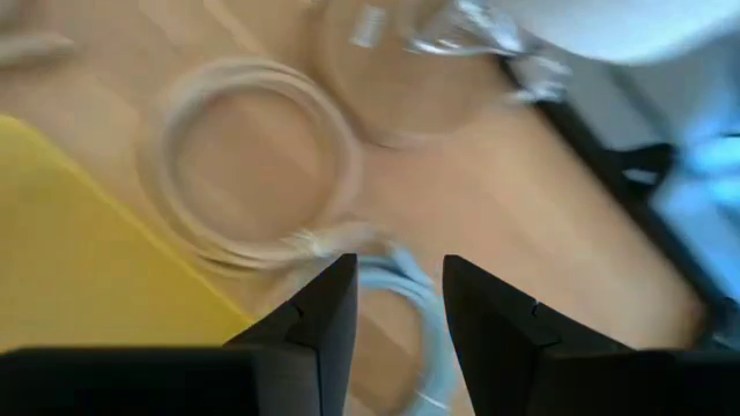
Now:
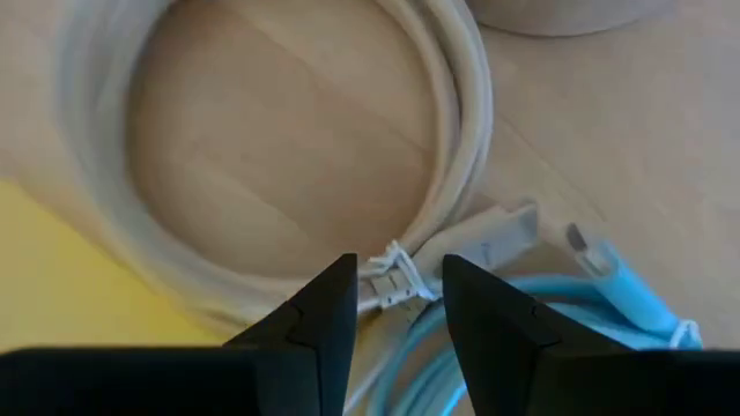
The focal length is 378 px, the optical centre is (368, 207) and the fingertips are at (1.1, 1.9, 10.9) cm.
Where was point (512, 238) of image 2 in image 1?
[360, 234]
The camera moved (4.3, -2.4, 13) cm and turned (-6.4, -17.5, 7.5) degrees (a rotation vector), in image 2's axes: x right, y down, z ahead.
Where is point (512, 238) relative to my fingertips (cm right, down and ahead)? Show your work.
In image 1: (360, 234)
Lens distortion: small
Without the rotation = (360, 234) rotated by (6.4, 17.5, -7.5) degrees = (479, 185)
Disparity in y = 185 - 238 = -53 px
Pixels from centre = 185 - 207 = -22 px
Depth = (focal length * move down - pixels from centre * move ahead) / disparity = (378 * (-2.4) - (-22) * 13) / (-53) = (-907.2 - (-286)) / (-53) = -621.2 / (-53) = 11.7 cm
Right of the camera = (x - centre x) * depth / focal length = (512 - 368) * 11.7 / 378 = 4.5 cm
Down from the camera = (y - centre y) * depth / focal length = (238 - 207) * 11.7 / 378 = 1.0 cm
Offset = (right, down, depth) - fingertips = (4.5, 1.0, 11.7) - (1.1, 1.9, 10.9) = (3.4, -0.9, 0.8) cm
If I closed now, would that point be between the fingertips? maybe
